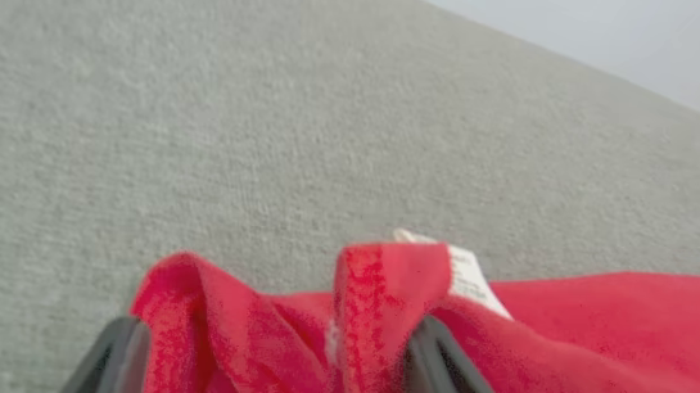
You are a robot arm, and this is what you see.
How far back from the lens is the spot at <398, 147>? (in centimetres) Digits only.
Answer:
23.1
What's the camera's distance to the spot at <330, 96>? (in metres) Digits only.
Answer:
0.232
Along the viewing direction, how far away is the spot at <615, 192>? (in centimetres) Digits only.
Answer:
28.1
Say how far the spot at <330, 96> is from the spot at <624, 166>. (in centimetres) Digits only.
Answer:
14.8
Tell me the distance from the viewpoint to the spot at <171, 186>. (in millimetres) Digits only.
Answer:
167
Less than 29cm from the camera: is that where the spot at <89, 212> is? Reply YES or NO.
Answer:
YES
